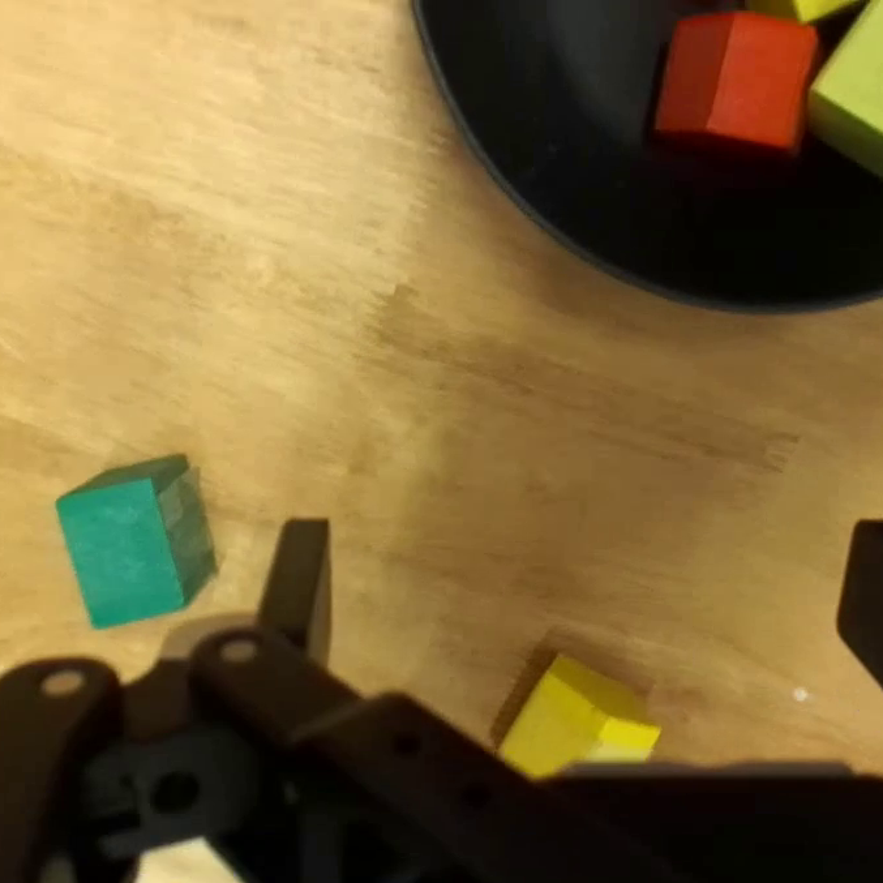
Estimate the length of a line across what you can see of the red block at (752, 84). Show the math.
Real span ≈ 3.5 cm
Edge pixels: (666, 69), (804, 94)
Apparent span = √((804 - 666)² + (94 - 69)²) = 140 px
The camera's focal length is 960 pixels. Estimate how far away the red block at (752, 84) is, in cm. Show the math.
Distance = focal length × real span / apparent span = 960 × 3.5 / 140 = 24.0 cm
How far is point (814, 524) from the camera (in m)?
0.298
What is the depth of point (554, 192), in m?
0.230
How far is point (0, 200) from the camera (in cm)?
27.8
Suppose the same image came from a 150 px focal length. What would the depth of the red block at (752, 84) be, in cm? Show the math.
Distance = focal length × real span / apparent span = 150 × 3.5 / 140 = 3.8 cm
